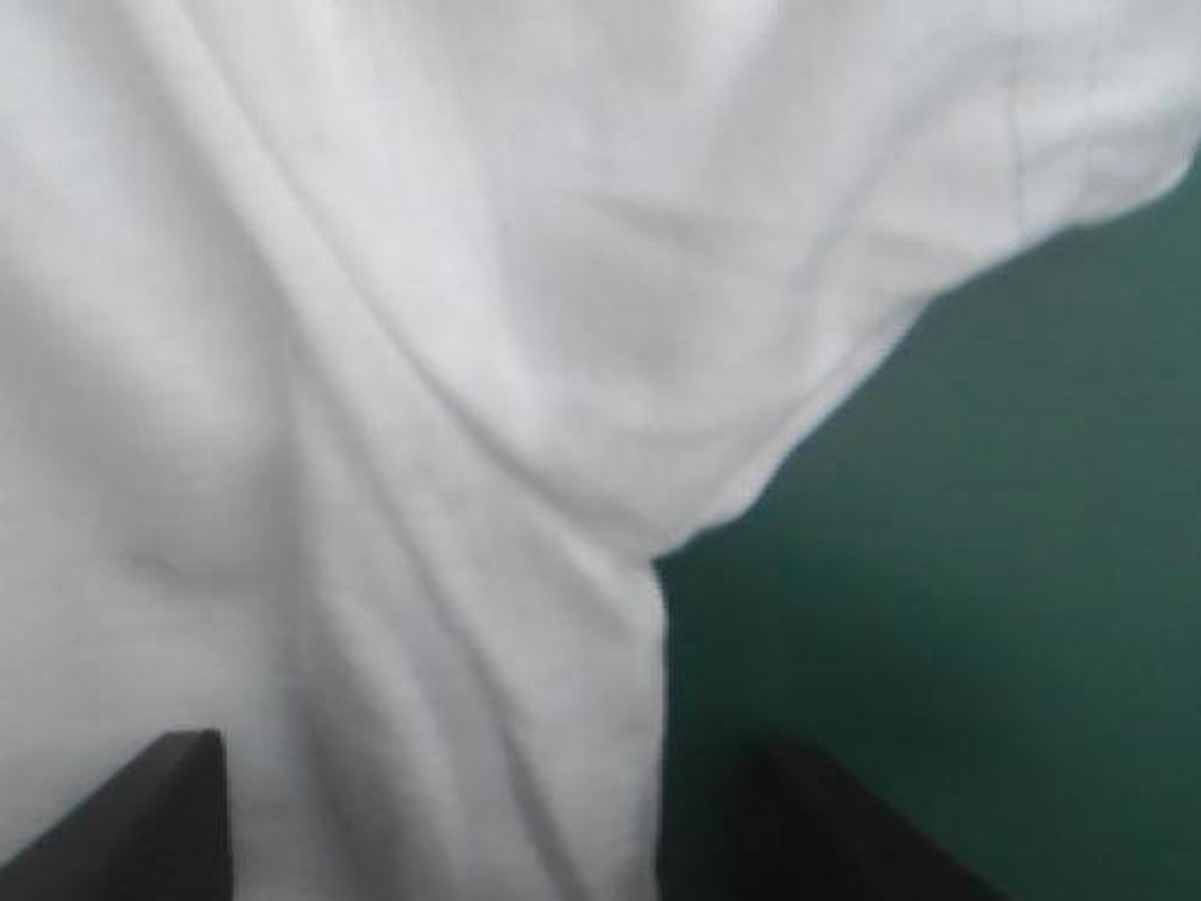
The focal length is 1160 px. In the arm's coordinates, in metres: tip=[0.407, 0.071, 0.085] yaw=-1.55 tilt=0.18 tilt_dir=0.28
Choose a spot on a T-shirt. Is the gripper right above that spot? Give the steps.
T-shirt: at (265, 372)
Where the gripper would land: (488, 819)
Offset right in the image ≈ -0.023 m
Offset up in the image ≈ 0.046 m
Image right, in the arm's axes = (cos(yaw), sin(yaw)) = (cos(-1.55), sin(-1.55)) = (0.021, -1.000)
Image up, in the arm's axes = (-sin(yaw), cos(yaw)) = (1.000, 0.021)
Move = offset right × image right + offset up × image up = -0.023 × (0.021, -1.000) + 0.046 × (1.000, 0.021) = (0.046, 0.024) m
Goal = tip + move = (0.407, 0.071) + (0.046, 0.024) = (0.453, 0.095) m
Length of the move = √(0.046² + 0.024²) = 0.052 m
Lined up (within 0.02 m)? 0.052 ≥ 0.02, so no
